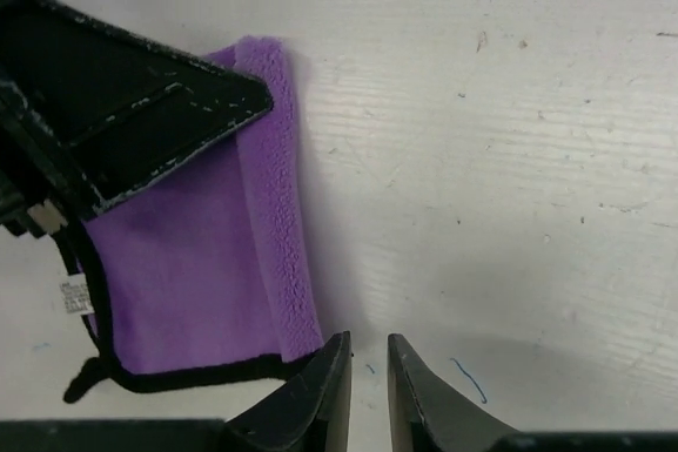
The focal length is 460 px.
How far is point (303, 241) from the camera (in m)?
0.198
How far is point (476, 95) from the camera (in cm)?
17.9
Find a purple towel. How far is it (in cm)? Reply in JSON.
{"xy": [202, 255], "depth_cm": 21.4}
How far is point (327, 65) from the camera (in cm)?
19.6
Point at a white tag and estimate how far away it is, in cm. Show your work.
Pixel: (74, 290)
Opposite edges: (71, 276), (80, 314)
Span in pixels = √((80 - 71)² + (314 - 276)²) = 39 px
Physical span ≈ 2.0 cm
Distance from the camera = focal length × physical span / span in pixels = 460 × 2.0 / 39 = 23.6 cm
